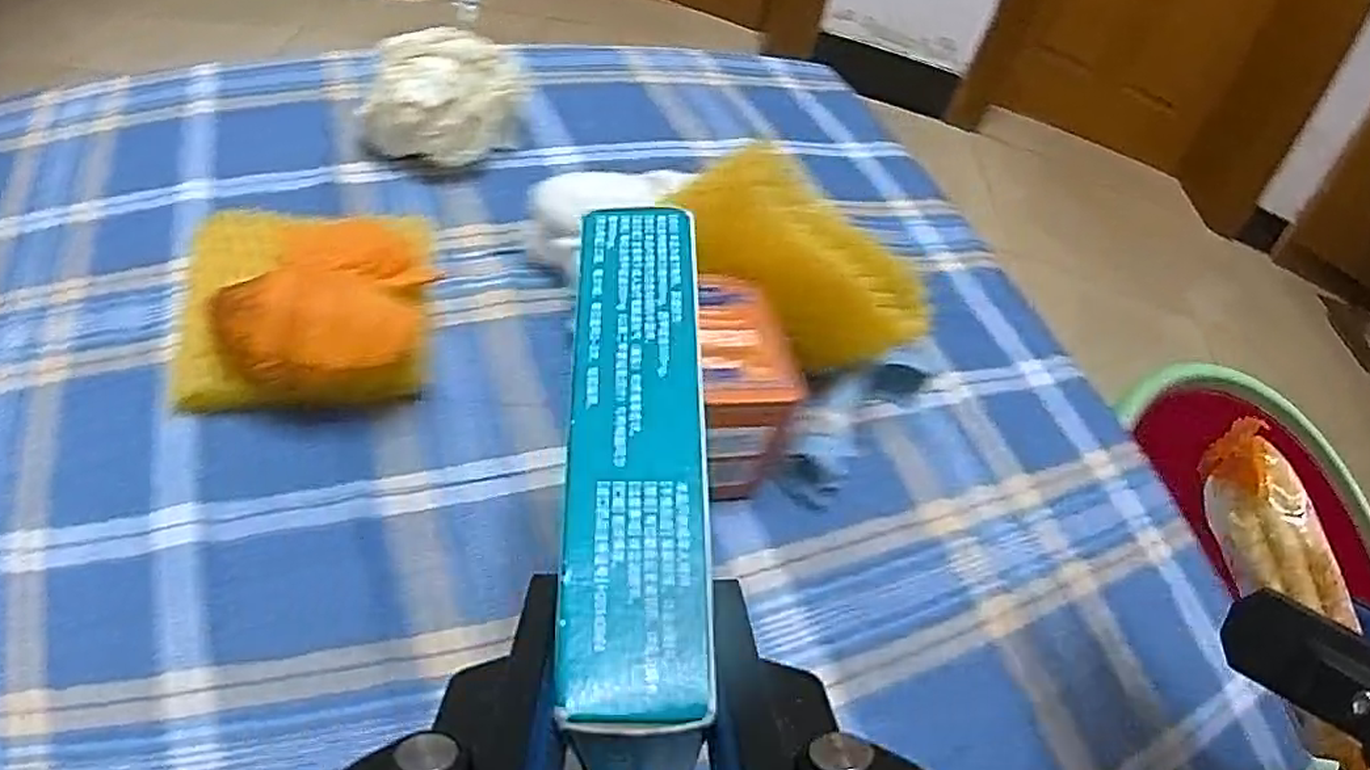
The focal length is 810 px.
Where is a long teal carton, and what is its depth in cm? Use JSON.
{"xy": [637, 445], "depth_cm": 11.1}
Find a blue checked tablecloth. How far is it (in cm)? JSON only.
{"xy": [64, 576], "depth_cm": 17.0}
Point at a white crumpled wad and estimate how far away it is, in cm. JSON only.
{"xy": [437, 96], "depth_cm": 27.9}
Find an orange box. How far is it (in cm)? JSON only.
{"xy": [753, 381], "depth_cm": 20.1}
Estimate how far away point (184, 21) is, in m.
1.430
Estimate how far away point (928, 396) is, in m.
0.276
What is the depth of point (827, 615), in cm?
21.1
